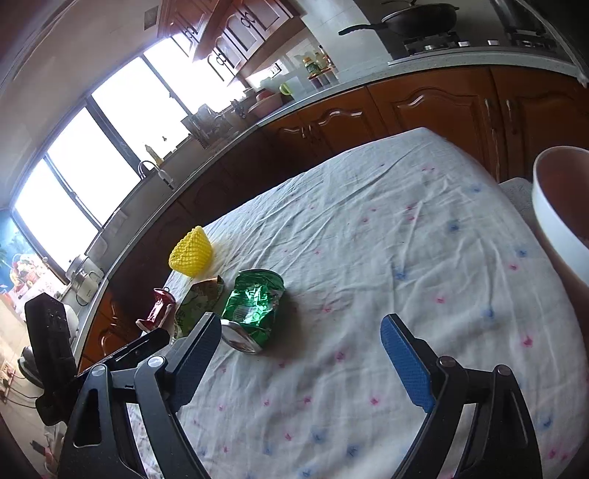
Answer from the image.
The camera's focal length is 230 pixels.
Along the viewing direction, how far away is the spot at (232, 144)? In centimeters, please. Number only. 128.6
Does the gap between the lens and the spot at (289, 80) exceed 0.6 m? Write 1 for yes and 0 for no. 1
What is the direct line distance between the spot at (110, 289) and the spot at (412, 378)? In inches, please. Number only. 59.7
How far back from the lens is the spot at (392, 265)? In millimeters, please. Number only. 192
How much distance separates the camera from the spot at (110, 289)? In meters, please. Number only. 1.003
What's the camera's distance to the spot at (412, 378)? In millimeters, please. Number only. 72
